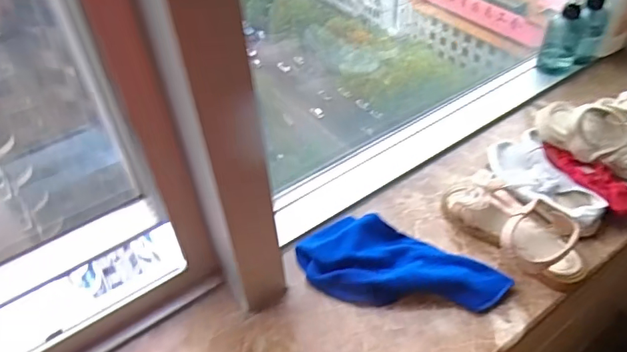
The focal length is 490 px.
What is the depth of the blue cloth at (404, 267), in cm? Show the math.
Opposite edges: (311, 234), (482, 312)
Actual size ~ 24.3 cm
Apparent size = sqrt((482 - 311)**2 + (312 - 234)**2) = 188 px
Depth = focal length * actual size / apparent size = 490 * 24.3 / 188 = 63.3 cm
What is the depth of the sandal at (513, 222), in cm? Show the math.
Opposite edges: (445, 191), (587, 273)
Actual size ~ 22.0 cm
Apparent size = sqrt((587 - 445)**2 + (273 - 191)**2) = 164 px
Depth = focal length * actual size / apparent size = 490 * 22.0 / 164 = 65.7 cm
